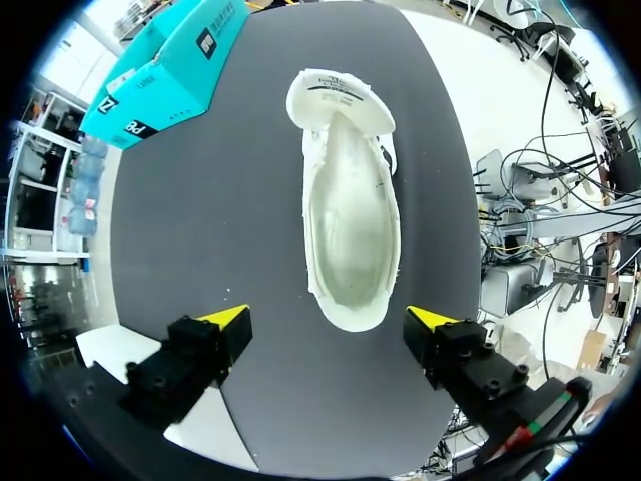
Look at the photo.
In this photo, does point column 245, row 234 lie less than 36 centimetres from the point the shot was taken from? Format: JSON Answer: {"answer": true}
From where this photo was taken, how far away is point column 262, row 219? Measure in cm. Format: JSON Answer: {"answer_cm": 25.7}
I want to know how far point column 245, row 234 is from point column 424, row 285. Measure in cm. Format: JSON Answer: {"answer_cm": 23.6}
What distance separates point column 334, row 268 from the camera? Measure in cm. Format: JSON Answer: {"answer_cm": 20.1}
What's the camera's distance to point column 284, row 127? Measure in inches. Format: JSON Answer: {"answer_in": 10.4}
